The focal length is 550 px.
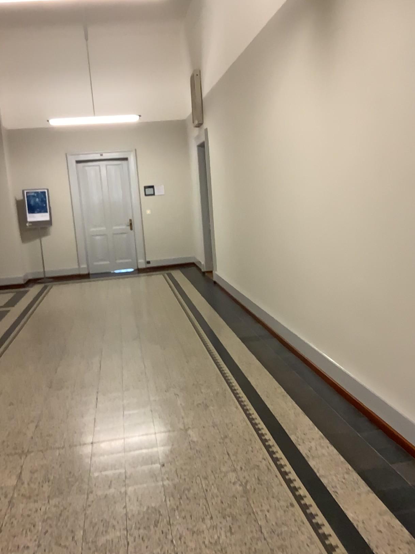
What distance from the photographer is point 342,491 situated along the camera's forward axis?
2.75 meters

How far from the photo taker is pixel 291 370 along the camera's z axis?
462cm

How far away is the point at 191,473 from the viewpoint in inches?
119

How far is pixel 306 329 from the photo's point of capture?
15.5ft

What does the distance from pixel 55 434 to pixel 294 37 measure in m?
3.46

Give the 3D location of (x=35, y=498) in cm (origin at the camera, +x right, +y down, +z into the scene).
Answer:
(-90, 116, 287)

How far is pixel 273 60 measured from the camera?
4.87 m

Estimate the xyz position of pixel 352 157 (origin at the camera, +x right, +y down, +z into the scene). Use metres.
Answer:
(0.92, -0.76, 3.47)

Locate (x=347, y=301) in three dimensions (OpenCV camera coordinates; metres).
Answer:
(0.96, 0.17, 3.78)

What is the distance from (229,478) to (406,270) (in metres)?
1.46

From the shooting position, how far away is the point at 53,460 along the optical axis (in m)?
3.28

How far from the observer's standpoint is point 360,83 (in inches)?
128

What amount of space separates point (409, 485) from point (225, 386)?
1805 mm

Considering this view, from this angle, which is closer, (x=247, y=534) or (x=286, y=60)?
(x=247, y=534)

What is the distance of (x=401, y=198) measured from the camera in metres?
2.94

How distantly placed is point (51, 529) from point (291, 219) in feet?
10.5

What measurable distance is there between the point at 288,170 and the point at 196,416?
2.28m

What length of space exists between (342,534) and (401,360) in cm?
108

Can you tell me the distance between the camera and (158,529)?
8.34ft
